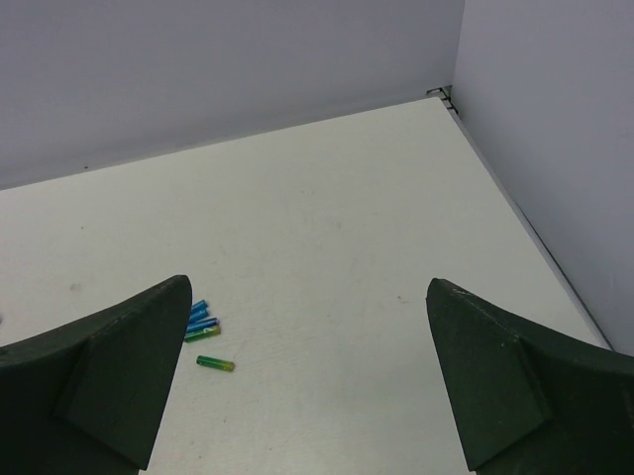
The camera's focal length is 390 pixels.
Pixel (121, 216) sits 619 mm from the camera.
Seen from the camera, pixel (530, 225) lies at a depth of 514 mm.
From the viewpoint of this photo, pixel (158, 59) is 597 mm away.
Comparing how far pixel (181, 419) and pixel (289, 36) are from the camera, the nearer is pixel (181, 419).
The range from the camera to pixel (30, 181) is 722 mm.
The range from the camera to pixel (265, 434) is 394 mm.
